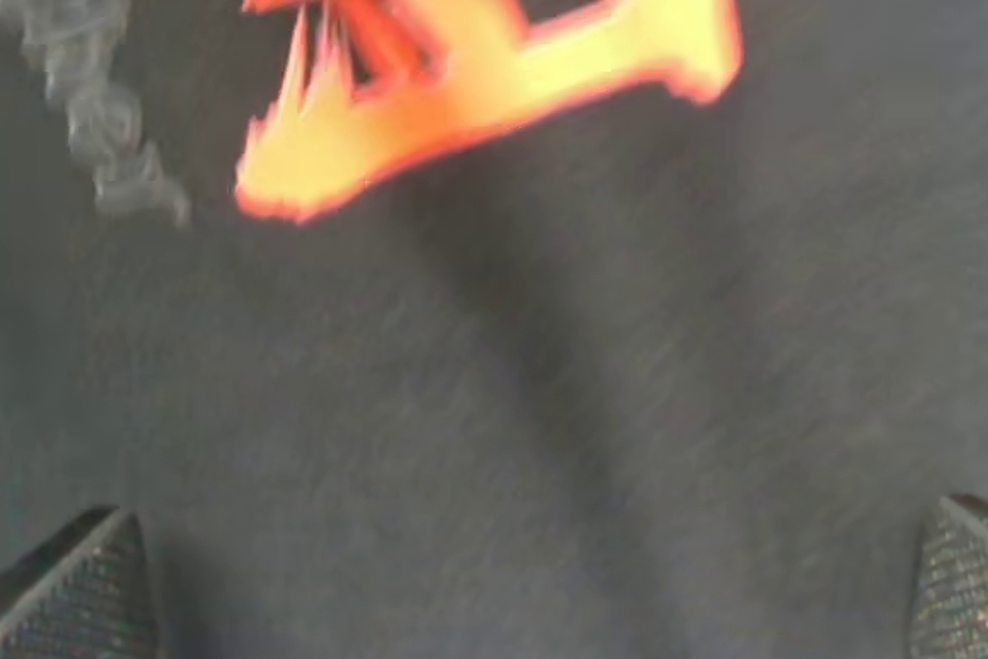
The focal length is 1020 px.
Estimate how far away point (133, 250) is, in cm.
12.1
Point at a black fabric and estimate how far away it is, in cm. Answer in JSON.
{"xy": [621, 391], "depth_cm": 12.1}
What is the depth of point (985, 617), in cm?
10.4
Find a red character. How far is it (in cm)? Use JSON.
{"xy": [464, 70], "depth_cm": 11.2}
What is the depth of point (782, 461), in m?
0.122
